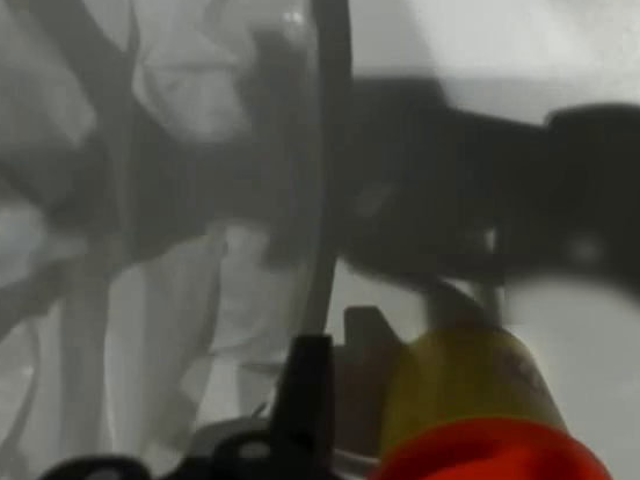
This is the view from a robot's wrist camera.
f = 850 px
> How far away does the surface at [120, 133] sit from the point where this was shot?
142 mm
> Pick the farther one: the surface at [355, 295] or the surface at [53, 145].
the surface at [355, 295]
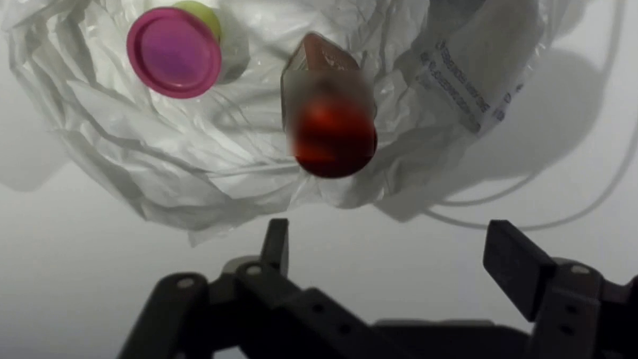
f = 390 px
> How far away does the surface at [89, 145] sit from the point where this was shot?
267 mm
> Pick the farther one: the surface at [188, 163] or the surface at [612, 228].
the surface at [612, 228]
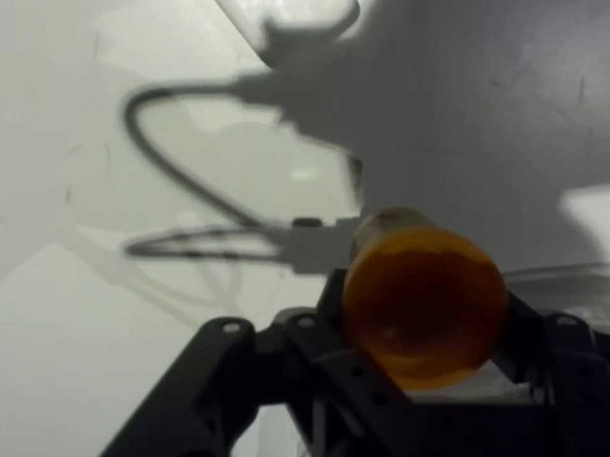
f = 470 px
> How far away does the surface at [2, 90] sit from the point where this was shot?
225 mm
